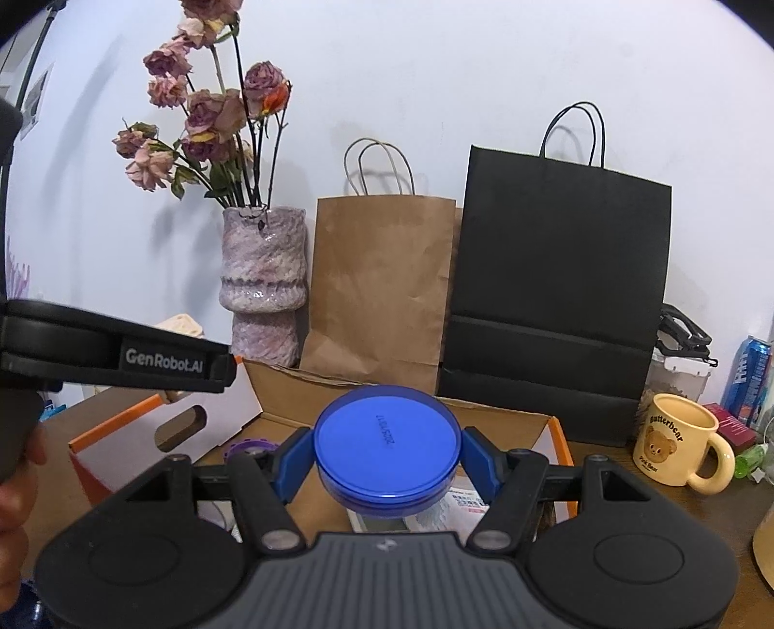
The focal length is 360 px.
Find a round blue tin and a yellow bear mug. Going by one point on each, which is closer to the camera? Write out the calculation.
Round blue tin: pixel (385, 448), depth ≈ 13.6 cm
Yellow bear mug: pixel (677, 445), depth ≈ 28.3 cm
Comparison: 13.6 < 28.3
Closer to the camera: round blue tin
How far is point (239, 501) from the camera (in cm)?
6.9
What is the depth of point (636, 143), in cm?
36.8
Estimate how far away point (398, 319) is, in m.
0.467
